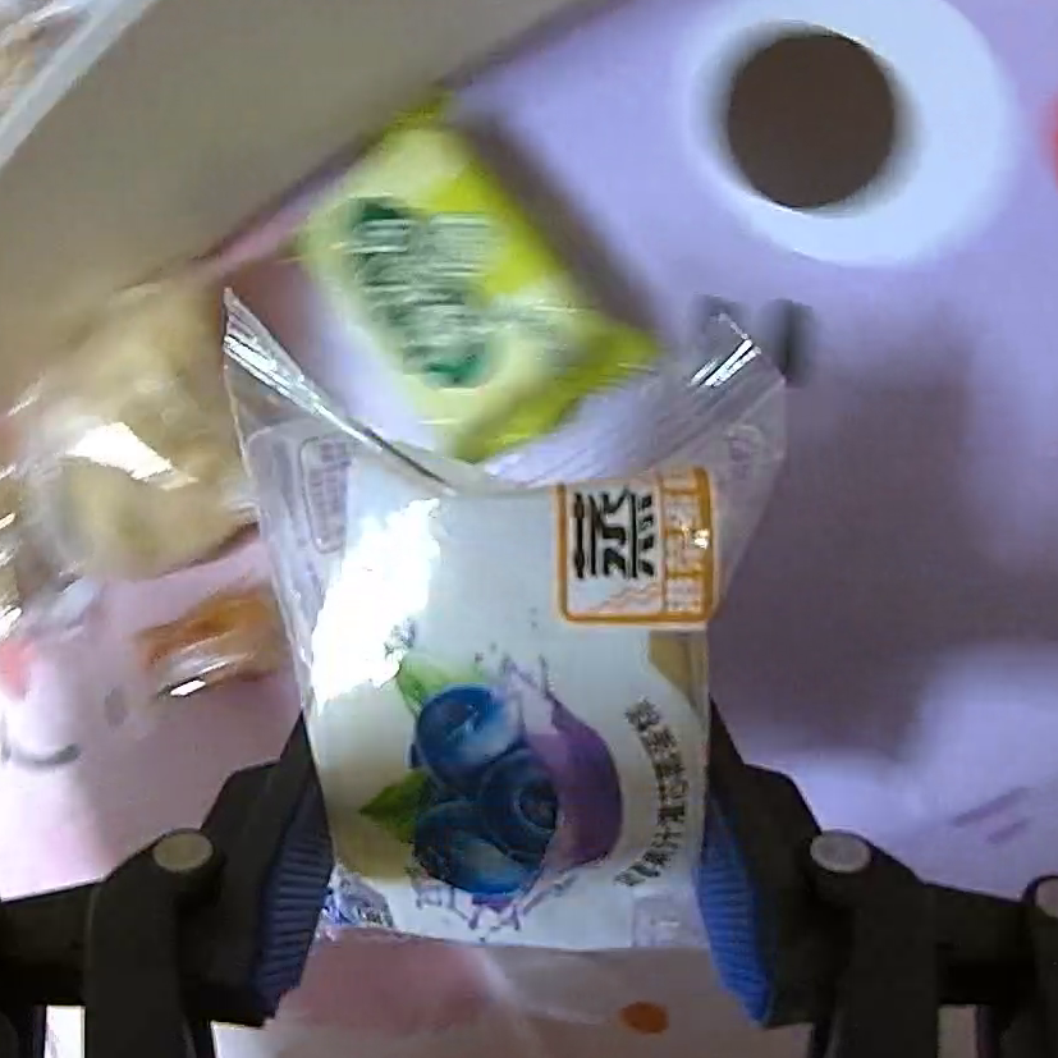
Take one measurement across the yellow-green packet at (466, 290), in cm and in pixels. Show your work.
True size ≈ 3.5 cm
Edge pixels: (388, 358), (537, 230)
Size in the image = √((537 − 388)² + (358 − 230)²) = 196 px
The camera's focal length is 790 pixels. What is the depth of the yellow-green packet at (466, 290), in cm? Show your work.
Distance = focal length × true size ÷ size in the image = 790 × 3.5 ÷ 196 = 14.1 cm
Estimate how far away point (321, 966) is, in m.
0.195
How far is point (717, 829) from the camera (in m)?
0.080
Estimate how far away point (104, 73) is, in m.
0.074
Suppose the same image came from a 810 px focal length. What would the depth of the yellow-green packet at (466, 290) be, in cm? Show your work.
Distance = focal length × true size ÷ size in the image = 810 × 3.5 ÷ 196 = 14.5 cm
